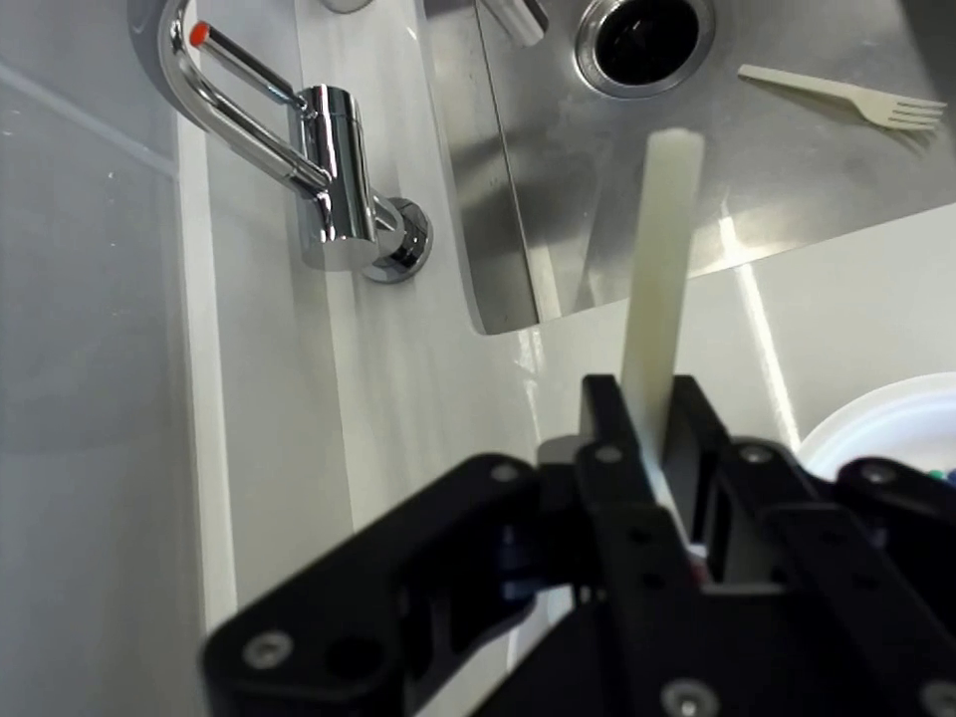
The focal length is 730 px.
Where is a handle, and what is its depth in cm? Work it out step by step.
Pixel: (781, 78)
Opposite edges: (739, 69), (850, 92)
Size in the image = √((850 − 739)² + (92 − 69)²) = 113 px
Real size ≈ 8.5 cm
Distance from the camera = focal length × real size ÷ size in the image = 730 × 8.5 ÷ 113 = 54.9 cm
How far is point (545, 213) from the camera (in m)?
0.617
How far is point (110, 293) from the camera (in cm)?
32.3
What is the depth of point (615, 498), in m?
0.111
